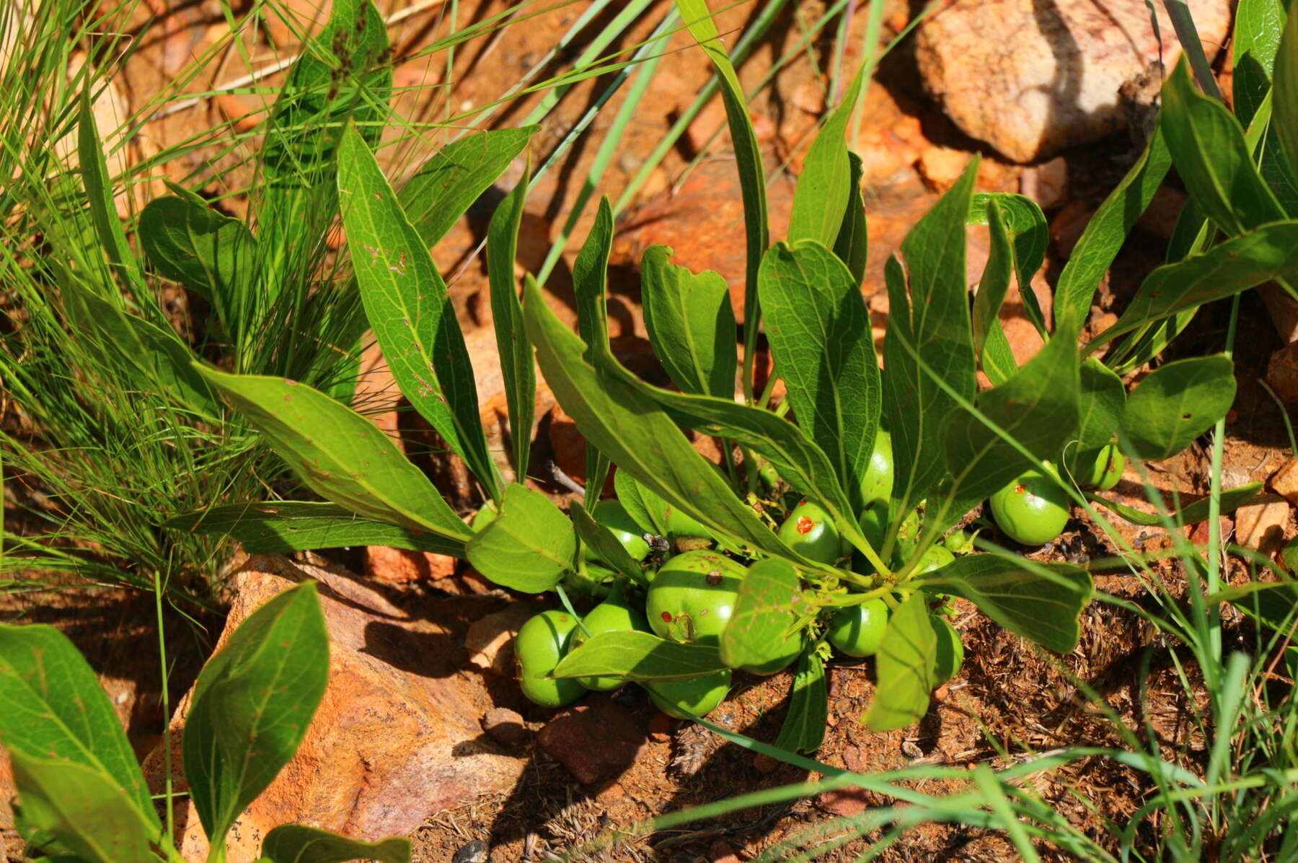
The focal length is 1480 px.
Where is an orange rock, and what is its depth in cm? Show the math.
Location: (407, 564)
Endpoints: (365, 563), (454, 567)
Size in pixels = sqrt((454 - 365)^2 + (567 - 563)^2) = 89 px
Actual size ≈ 2.3 cm
Depth = focal length * actual size / size in pixels = 1480 * 2.3 / 89 = 38.2 cm
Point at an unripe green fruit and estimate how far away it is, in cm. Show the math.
Location: (609, 623)
Endpoints: (588, 688), (624, 581)
Size in pixels = sqrt((624 - 588)^2 + (688 - 581)^2) = 113 px
Actual size ≈ 2.4 cm
Depth = focal length * actual size / size in pixels = 1480 * 2.4 / 113 = 31.4 cm
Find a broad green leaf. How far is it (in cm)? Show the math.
Location: (410, 308)
Endpoints: (343, 134), (496, 498)
Size in pixels = sqrt((496 - 343)^2 + (498 - 134)^2) = 395 px
Actual size ≈ 8.2 cm
Depth = focal length * actual size / size in pixels = 1480 * 8.2 / 395 = 30.7 cm
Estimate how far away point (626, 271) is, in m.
0.42
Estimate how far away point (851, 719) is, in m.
0.31
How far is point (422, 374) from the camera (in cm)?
31.0
